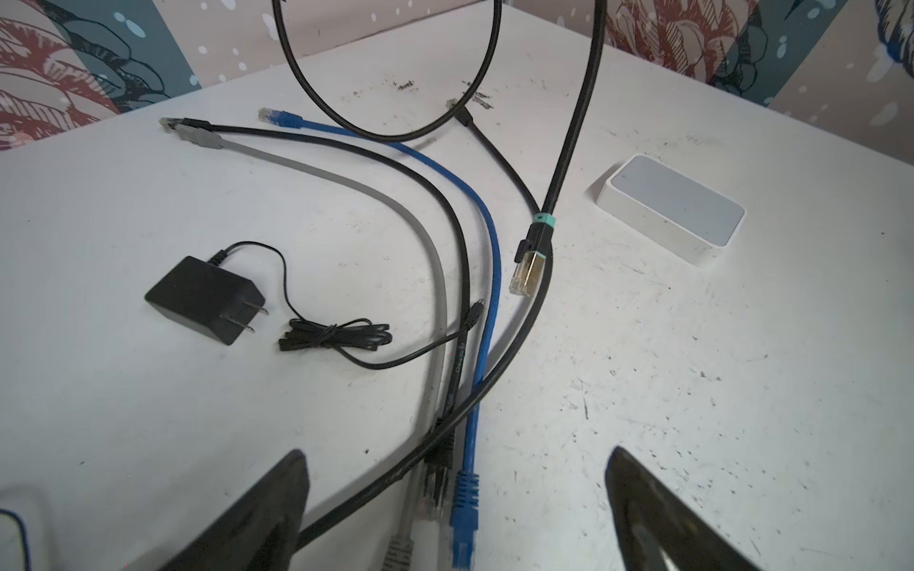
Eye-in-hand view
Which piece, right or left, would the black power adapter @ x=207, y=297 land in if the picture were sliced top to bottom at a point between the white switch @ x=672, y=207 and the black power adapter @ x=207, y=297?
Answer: left
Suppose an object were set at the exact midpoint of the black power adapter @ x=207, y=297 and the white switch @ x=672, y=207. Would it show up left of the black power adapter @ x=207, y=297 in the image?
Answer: no
